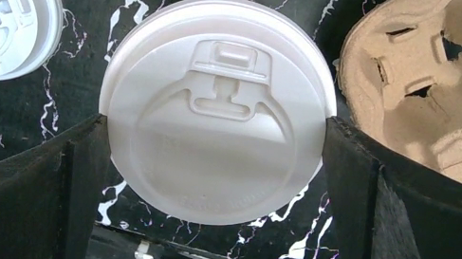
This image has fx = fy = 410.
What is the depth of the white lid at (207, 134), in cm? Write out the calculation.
Physical size ≈ 8.7 cm
Edges: (183, 219), (247, 2)
Apparent size = sqrt((247 - 183)^2 + (219 - 2)^2) = 226 px
Distance from the camera = focal length * physical size / apparent size = 410 * 8.7 / 226 = 15.8 cm
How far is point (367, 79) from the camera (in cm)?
23.1
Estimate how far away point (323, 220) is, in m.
0.315
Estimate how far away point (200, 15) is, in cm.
14.2
